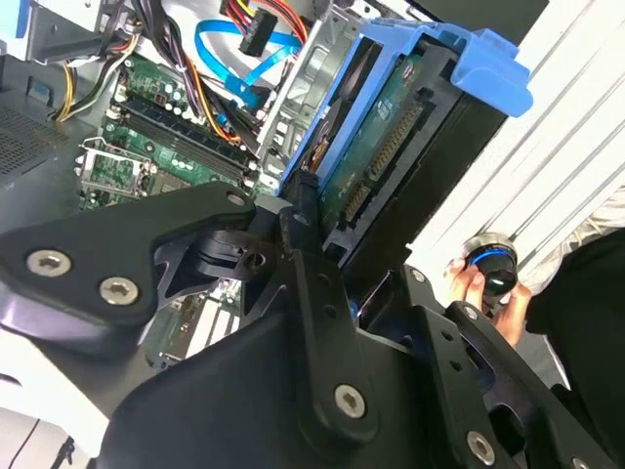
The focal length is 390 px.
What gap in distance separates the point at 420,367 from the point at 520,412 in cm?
3.1

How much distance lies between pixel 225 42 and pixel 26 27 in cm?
18.3

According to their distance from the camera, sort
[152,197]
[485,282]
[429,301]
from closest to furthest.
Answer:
1. [152,197]
2. [429,301]
3. [485,282]

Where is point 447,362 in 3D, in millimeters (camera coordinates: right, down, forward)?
(29, 28, 82)

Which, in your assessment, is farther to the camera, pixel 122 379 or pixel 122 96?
pixel 122 96

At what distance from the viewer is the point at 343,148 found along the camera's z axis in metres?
0.140

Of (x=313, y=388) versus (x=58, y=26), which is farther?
(x=58, y=26)

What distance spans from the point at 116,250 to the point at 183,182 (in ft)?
1.254

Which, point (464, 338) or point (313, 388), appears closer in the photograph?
point (313, 388)

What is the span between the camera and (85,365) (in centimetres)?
6.2

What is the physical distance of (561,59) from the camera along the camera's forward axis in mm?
378

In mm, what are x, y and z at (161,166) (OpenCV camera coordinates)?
(-164, -73, 427)

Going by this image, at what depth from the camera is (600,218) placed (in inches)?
19.53

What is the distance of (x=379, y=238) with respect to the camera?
11.5 centimetres

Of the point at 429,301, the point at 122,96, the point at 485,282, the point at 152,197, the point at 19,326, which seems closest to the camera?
the point at 19,326

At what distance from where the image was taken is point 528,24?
0.208 metres

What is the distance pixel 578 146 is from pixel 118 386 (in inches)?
19.63

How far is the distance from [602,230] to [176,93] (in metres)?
0.551

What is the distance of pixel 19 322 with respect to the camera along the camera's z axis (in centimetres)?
5.9

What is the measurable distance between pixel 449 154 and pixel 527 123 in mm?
379

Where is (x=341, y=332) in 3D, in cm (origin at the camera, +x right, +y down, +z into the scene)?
(0.6, 2.0, 7.6)

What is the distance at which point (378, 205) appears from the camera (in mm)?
111

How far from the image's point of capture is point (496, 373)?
0.102 metres
